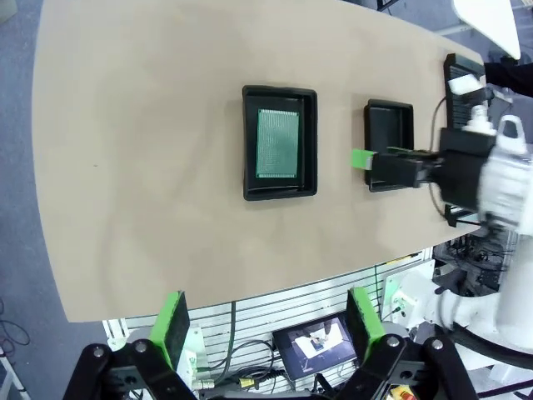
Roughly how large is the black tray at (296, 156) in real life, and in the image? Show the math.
True size ≈ 18.8 cm
Edge pixels: (279, 87), (279, 197)
Size in pixels = 197 - 87 = 110 px
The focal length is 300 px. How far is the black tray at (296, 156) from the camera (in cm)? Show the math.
Depth = focal length · true size / size in pixels = 300 · 18.8 / 110 = 51.3 cm
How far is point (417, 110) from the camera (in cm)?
64.3
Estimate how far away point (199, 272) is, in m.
0.52
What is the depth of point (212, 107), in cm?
47.2
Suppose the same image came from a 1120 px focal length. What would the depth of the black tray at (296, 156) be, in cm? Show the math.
Depth = focal length · true size / size in pixels = 1120 · 18.8 / 110 = 191.4 cm
